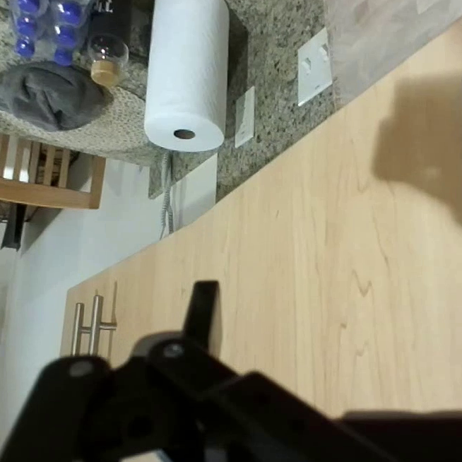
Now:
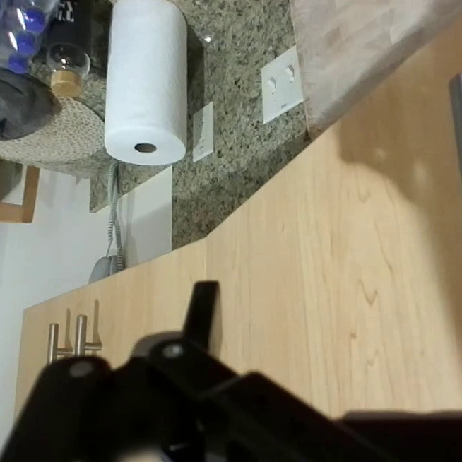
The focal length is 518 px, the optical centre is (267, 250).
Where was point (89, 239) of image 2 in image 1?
[146, 224]
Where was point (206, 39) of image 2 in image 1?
[250, 23]
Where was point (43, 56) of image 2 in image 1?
[85, 48]
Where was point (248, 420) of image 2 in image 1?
on the gripper
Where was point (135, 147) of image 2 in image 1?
[175, 134]
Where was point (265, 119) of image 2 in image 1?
[300, 102]
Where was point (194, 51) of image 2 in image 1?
[239, 36]
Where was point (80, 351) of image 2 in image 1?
[97, 331]
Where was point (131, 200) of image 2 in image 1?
[182, 187]
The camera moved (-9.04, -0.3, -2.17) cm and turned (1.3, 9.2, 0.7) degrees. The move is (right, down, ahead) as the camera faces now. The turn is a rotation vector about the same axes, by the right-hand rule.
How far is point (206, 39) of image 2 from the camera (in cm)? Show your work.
In image 1: (250, 23)
Lens distortion: small
Without the rotation = (250, 23) rotated by (-1.3, -9.2, -0.7) degrees = (163, 34)
Parallax in x = 163 − 206 = -43 px
Pixels from centre = 163 − 267 = -104 px
Depth = (focal length × move right − pixels from centre × move ahead) / parallax = (518 × (-9.04) − (-104) × (-2.17)) / (-43) = (-4682.72 − 225.68) / (-43) = -4908.4 / (-43) = 114.1 cm
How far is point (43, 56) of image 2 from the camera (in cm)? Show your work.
In image 1: (85, 48)
Lens distortion: small
Without the rotation = (85, 48) rotated by (-1.3, -9.2, -0.7) degrees = (-15, 50)
Parallax in x = -15 − 43 = -58 px
Pixels from centre = -15 − 267 = -282 px
Depth = (focal length × move right − pixels from centre × move ahead) / parallax = (518 × (-9.04) − (-282) × (-2.17)) / (-58) = (-4682.72 − 611.94) / (-58) = -5294.66 / (-58) = 91.3 cm
